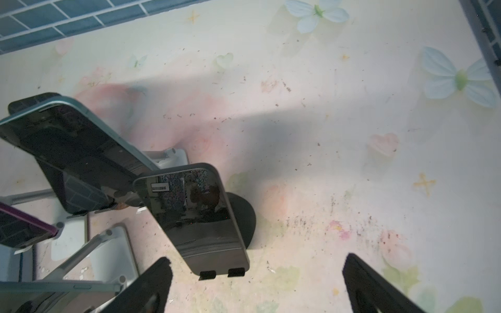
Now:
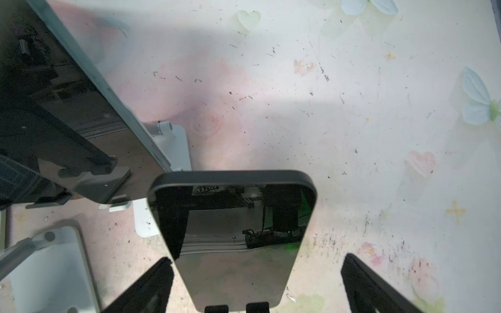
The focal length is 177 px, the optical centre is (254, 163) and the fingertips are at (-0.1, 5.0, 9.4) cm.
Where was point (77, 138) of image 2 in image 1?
[121, 169]
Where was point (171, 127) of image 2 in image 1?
[174, 151]
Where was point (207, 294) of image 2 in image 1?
[201, 263]
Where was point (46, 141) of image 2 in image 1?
[105, 173]
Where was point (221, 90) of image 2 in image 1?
[209, 117]
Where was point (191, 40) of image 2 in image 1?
[186, 87]
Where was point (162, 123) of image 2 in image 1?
[167, 150]
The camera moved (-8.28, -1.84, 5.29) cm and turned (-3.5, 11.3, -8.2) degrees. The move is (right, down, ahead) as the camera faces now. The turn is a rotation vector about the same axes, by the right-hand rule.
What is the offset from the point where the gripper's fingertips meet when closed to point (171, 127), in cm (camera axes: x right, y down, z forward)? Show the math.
In image 1: (174, 151)
Lens distortion: small
Without the rotation = (174, 151) rotated by (3.5, -11.3, 8.2) degrees = (130, 122)
Disparity in x = 130 − 171 = -41 px
Pixels from centre = 130 − 254 = -124 px
Depth = (focal length × move right − pixels from centre × move ahead) ÷ disparity = (177 × (-8.28) − (-124) × 5.29) ÷ (-41) = (-1465.56 − (-655.96)) ÷ (-41) = -809.6 ÷ (-41) = 19.7 cm
Right of the camera ≈ -9.4 cm
Down from the camera ≈ -3.9 cm
From the fingertips = (right, down, depth) − fingertips = (-9.4, -3.9, 19.7) − (-0.1, 5.0, 9.4) = (-9.3, -8.9, 10.3) cm
Would closing now pinch that exact spot? no
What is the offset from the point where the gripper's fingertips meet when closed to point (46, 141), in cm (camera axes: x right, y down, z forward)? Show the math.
In image 1: (105, 173)
Lens distortion: small, but non-square pixels can throw off triangulation
Estimated depth ≈ 9.5 cm
Right of the camera = (x − centre x) × depth ÷ focal length = (46 − 254) × 9.5 ÷ 177 = -11.2 cm
Down from the camera = (y − centre y) × depth ÷ focal length = (141 − 163) × 9.5 ÷ 177 = -1.2 cm
From the fingertips = (right, down, depth) − fingertips = (-11.2, -1.2, 9.5) − (-0.1, 5.0, 9.4) = (-11.1, -6.2, 0.1) cm
Would closing now pinch that exact spot? no
